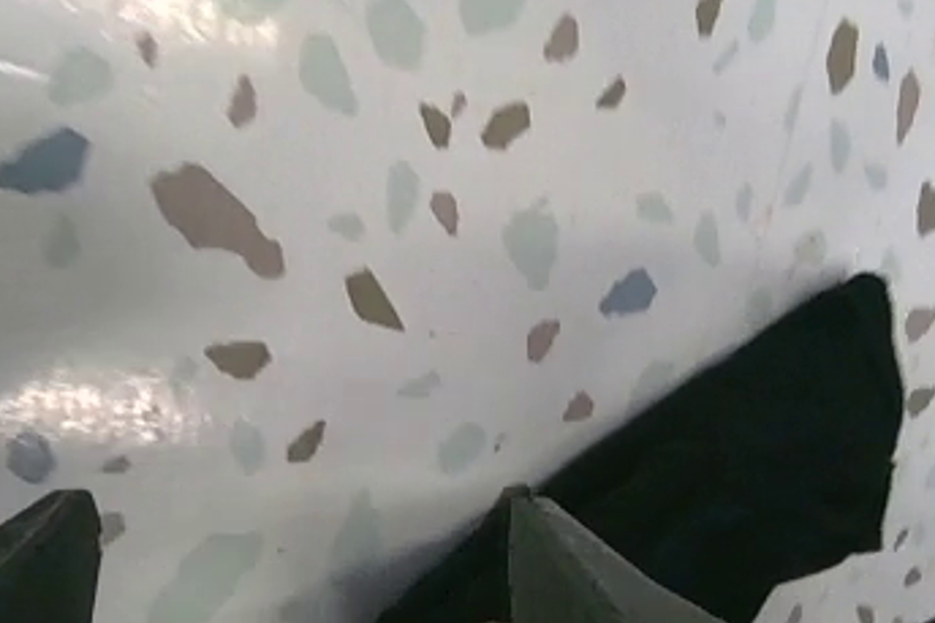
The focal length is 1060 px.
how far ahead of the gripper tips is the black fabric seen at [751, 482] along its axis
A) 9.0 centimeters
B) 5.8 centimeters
A) 9.0 centimeters
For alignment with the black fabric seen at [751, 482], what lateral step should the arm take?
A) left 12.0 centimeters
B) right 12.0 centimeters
B) right 12.0 centimeters
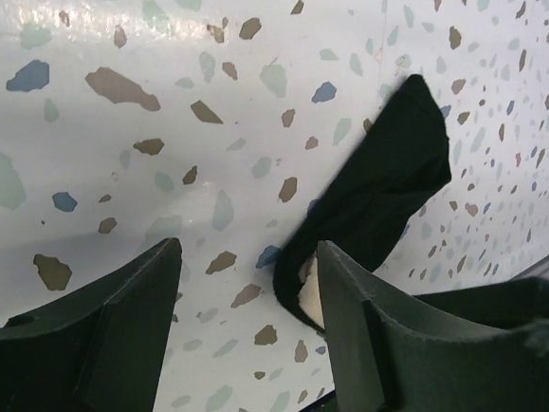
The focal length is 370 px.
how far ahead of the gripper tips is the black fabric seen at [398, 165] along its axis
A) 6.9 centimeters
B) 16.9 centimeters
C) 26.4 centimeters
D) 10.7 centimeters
D) 10.7 centimeters
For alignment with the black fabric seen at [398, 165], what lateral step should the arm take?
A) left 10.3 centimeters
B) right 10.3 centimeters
B) right 10.3 centimeters
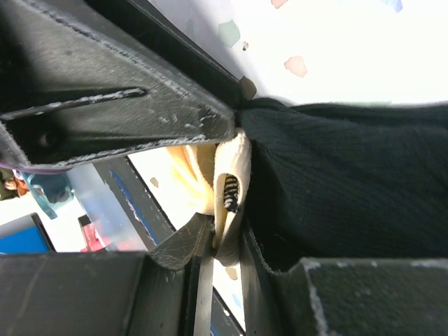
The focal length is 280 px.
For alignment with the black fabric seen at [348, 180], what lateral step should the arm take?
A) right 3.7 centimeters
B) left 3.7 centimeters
A) right 3.7 centimeters
